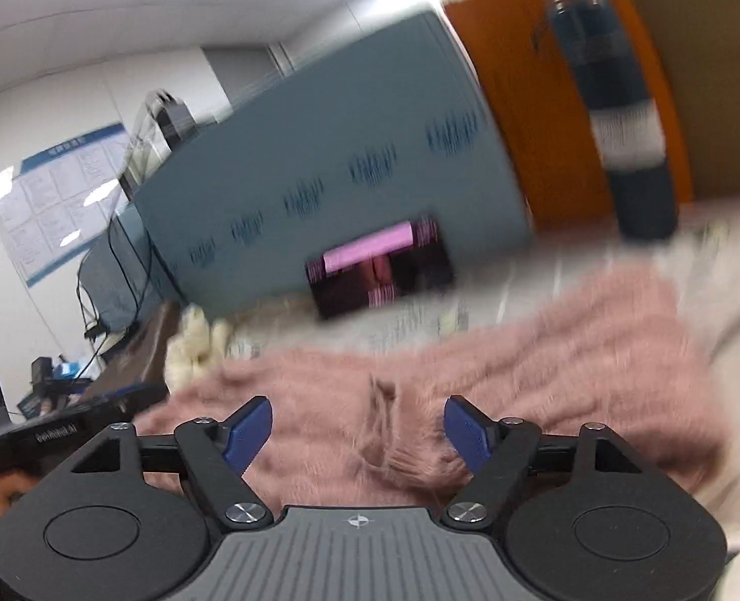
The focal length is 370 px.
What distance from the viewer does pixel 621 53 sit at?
0.19 m

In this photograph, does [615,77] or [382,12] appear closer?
[615,77]

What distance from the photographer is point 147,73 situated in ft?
7.44

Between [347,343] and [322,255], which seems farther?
[322,255]

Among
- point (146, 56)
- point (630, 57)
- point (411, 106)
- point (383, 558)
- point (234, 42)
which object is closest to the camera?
point (383, 558)

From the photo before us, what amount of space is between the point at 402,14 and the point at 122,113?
113.36 inches

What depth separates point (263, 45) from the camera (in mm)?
3380

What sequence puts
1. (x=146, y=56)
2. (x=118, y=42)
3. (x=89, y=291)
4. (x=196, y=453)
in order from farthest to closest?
1. (x=146, y=56)
2. (x=118, y=42)
3. (x=89, y=291)
4. (x=196, y=453)

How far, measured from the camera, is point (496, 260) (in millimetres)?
376

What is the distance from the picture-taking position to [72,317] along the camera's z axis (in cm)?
183.7

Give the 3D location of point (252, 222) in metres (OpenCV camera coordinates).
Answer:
(-0.138, -0.093, 0.425)

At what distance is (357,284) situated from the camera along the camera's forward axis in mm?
404

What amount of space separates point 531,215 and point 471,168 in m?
0.11

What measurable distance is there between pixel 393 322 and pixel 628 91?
0.30 metres

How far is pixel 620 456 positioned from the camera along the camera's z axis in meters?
0.07

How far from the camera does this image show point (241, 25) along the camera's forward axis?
2.72 meters

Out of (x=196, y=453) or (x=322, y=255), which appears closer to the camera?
(x=196, y=453)

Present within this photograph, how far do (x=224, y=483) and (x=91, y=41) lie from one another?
301.7 centimetres

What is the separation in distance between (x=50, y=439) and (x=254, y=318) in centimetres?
32.5

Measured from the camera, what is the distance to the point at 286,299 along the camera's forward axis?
457 millimetres

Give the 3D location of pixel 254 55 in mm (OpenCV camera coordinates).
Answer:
(-1199, -2620, 3259)

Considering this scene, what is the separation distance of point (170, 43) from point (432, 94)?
131.65 inches

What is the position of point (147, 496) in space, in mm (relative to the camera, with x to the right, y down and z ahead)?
(-40, 35, 52)
